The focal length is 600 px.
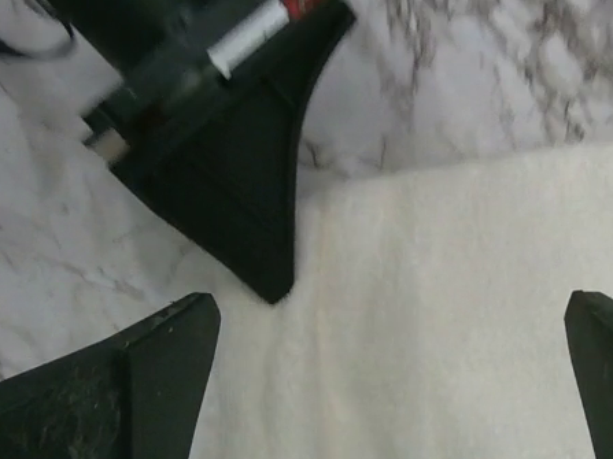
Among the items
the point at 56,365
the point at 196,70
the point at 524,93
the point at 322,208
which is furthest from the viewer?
the point at 524,93

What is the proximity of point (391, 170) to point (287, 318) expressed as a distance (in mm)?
87

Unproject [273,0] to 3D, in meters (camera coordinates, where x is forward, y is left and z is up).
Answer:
(0.192, 0.010, 0.072)

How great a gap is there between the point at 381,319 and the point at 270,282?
4.9cm

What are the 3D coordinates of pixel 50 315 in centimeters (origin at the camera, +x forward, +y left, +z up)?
(27.4, 10.6, -3.7)

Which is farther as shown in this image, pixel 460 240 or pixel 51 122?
pixel 51 122

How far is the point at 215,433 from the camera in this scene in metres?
0.255

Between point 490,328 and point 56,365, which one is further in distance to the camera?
point 490,328

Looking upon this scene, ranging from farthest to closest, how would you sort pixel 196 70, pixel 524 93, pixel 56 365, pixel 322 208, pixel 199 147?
pixel 524 93, pixel 322 208, pixel 199 147, pixel 196 70, pixel 56 365

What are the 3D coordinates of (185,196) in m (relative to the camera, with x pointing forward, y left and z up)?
(0.221, 0.041, 0.012)

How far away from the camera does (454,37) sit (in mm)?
313

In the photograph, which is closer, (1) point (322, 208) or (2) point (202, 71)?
(2) point (202, 71)

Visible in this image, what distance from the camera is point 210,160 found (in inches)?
8.60

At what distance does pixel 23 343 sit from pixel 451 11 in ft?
0.857

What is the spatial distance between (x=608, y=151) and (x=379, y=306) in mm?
134

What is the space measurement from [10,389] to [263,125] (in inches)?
5.58

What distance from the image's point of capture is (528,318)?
9.69 inches

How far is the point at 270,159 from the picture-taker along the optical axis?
22.8 centimetres

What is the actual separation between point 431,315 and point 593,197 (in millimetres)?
96

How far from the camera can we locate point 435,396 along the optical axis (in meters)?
0.240

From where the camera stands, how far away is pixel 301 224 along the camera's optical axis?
10.85 inches

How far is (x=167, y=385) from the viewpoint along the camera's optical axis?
0.125 meters

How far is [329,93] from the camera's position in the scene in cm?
30.5
